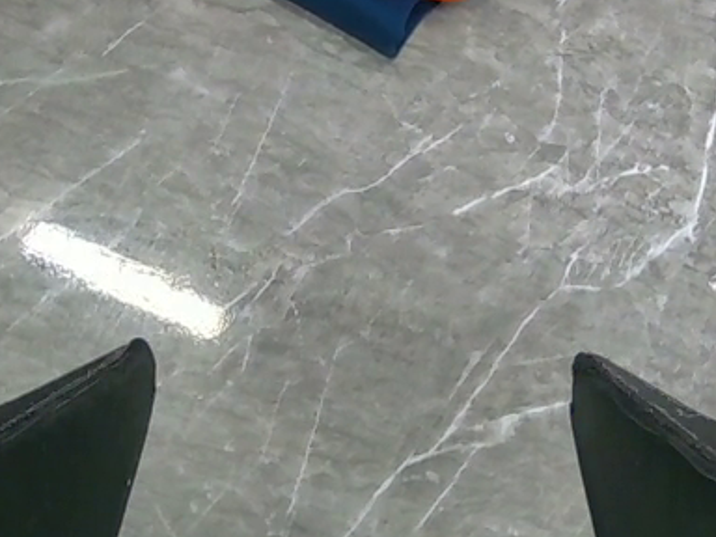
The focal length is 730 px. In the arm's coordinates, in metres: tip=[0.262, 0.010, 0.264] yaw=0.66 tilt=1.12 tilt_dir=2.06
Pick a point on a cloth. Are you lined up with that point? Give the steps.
Cloth: at (364, 4)
Going straight down, the gripper lands at: (214, 406)
Error right in the picture ~ 0.065 m
Error up in the picture ~ 0.227 m
Picture right, in the arm's axes = (cos(yaw), sin(yaw)) = (cos(0.66), sin(0.66)) = (0.790, 0.613)
Picture up, in the arm's axes = (-sin(yaw), cos(yaw)) = (-0.613, 0.790)
Move = error right * picture right + error up * picture up = 0.065 * (0.790, 0.613) + 0.227 * (-0.613, 0.790) = (-0.088, 0.219) m
Target = tip + move = (0.262, 0.010) + (-0.088, 0.219) = (0.174, 0.229) m
Length of the move = sqrt((-0.088)**2 + 0.219**2) = 0.236 m
Lined up (within 0.02 m)? 0.236 >= 0.02, so no
